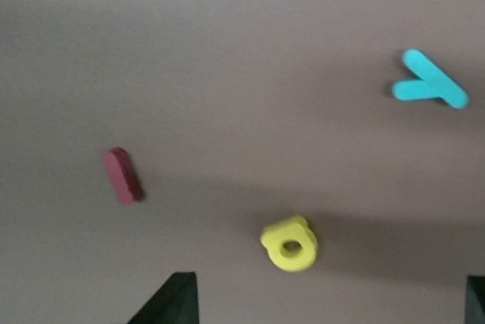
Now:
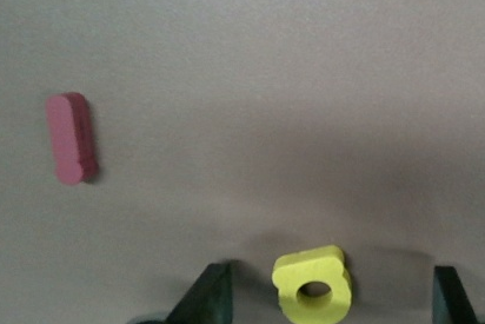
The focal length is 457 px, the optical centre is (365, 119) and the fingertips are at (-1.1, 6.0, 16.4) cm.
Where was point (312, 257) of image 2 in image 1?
[285, 225]
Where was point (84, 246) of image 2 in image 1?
[144, 241]
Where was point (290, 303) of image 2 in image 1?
[277, 257]
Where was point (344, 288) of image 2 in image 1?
[309, 242]
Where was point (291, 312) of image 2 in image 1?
[279, 262]
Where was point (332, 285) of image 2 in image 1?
[301, 242]
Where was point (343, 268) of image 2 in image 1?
[306, 230]
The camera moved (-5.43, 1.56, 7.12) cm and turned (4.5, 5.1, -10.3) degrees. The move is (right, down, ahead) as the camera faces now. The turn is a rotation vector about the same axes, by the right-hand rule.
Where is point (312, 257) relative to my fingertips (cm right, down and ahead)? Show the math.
Same point in image 1: (285, 225)
Lens distortion: small
Corrected for the turn = (285, 225) rotated by (-4.5, -5.1, 10.3) degrees = (218, 246)
Shift in x = 218 − 312 = -94 px
Pixels from centre = 218 − 365 = -147 px
Depth = (focal length × move right − pixels from centre × move ahead) ÷ shift = (457 × (-5.43) − (-147) × 7.12) ÷ (-94) = (-2481.51 − (-1046.64)) ÷ (-94) = -1434.87 ÷ (-94) = 15.3 cm
Right of the camera = (x − centre x) × depth ÷ focal length = (312 − 365) × 15.3 ÷ 457 = -1.8 cm
Down from the camera = (y − centre y) × depth ÷ focal length = (257 − 119) × 15.3 ÷ 457 = 4.6 cm
From the fingertips = (right, down, depth) − fingertips = (-1.8, 4.6, 15.3) − (-1.1, 6.0, 16.4) = (-0.7, -1.4, -1.1) cm
Between the fingers? maybe
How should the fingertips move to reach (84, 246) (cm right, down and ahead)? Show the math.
Same point in image 1: (144, 241)
Lens distortion: small
Corrected for the turn = (144, 241) rotated by (-4.5, -5.1, 10.3) degrees = (63, 239)
Shift in x = 63 − 84 = -21 px
Pixels from centre = 63 − 365 = -302 px
Depth = (focal length × move right − pixels from centre × move ahead) ÷ shift = (457 × (-5.43) − (-302) × 7.12) ÷ (-21) = (-2481.51 − (-2150.24)) ÷ (-21) = -331.27 ÷ (-21) = 15.8 cm
Right of the camera ≈ -9.9 cm
Down from the camera ≈ 4.4 cm
From the fingertips = (right, down, depth) − fingertips = (-9.9, 4.4, 15.8) − (-1.1, 6.0, 16.4) = (-8.8, -1.6, -0.6) cm
Between the fingers? no
